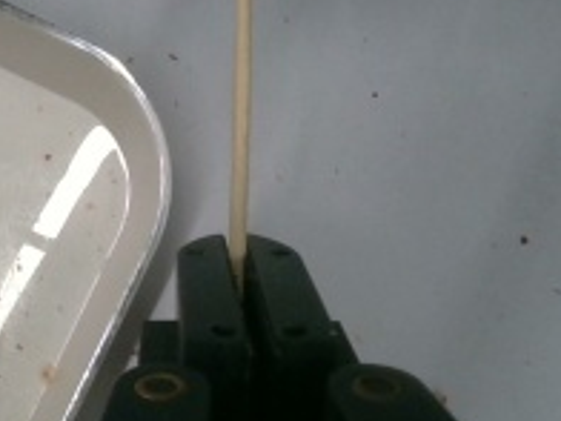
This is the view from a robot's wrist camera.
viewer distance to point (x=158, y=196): 11.7 cm
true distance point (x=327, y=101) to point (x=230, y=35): 2.6 cm
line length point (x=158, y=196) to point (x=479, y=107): 7.6 cm
